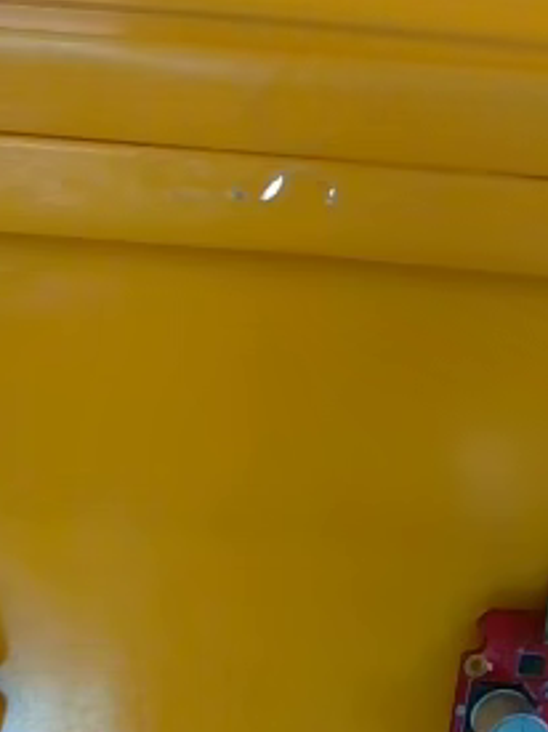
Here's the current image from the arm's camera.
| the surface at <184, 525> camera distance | 25.2 centimetres. |
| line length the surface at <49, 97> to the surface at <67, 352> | 8.7 centimetres. |
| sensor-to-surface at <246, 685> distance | 26.6 centimetres. |
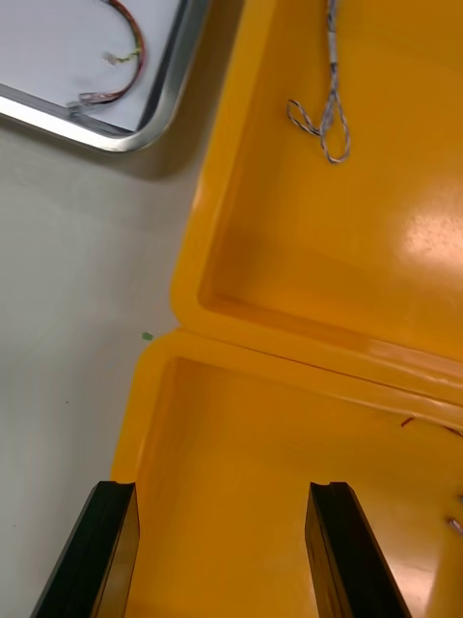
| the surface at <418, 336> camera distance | 28.7 centimetres. |
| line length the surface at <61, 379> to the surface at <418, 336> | 27.3 centimetres. |
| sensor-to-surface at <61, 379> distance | 28.9 centimetres. |
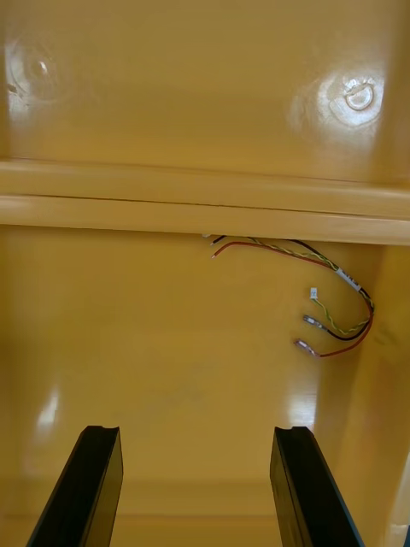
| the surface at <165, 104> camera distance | 21.9 centimetres. |
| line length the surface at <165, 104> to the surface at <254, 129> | 6.2 centimetres. |
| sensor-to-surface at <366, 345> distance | 27.1 centimetres. |
